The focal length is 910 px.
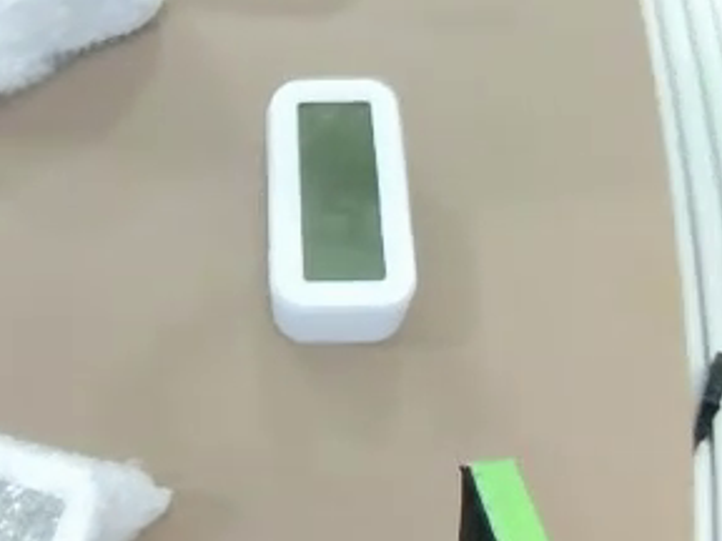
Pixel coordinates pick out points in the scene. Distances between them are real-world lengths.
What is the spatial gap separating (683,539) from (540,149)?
23.9 cm

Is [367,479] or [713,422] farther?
[713,422]

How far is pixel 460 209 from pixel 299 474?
177 mm

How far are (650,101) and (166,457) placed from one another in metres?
0.370

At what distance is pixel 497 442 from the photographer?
0.456 meters

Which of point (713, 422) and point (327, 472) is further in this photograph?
point (713, 422)

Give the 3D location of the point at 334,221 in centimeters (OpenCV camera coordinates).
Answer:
(-1.3, -2.4, 45.4)

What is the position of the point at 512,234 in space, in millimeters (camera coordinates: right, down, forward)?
(86, -20, 512)

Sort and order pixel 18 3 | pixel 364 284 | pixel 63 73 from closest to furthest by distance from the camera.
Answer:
pixel 364 284 < pixel 18 3 < pixel 63 73

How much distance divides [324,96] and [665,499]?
0.917 feet

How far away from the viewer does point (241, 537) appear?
42.2 cm

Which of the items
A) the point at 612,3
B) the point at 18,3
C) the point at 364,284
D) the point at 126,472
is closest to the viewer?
the point at 126,472

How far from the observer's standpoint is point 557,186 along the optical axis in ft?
1.737

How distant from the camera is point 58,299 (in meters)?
0.469

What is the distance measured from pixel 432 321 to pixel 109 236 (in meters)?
0.182

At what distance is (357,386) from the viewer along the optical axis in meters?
0.463

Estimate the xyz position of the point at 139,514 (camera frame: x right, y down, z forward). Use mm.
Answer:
(-98, 111, 394)

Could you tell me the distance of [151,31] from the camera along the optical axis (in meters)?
0.557

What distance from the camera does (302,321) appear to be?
44.8cm

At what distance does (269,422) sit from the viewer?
45.0cm

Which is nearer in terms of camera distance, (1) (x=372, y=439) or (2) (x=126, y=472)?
(2) (x=126, y=472)

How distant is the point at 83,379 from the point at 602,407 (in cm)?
27.1

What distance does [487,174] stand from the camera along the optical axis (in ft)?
1.735
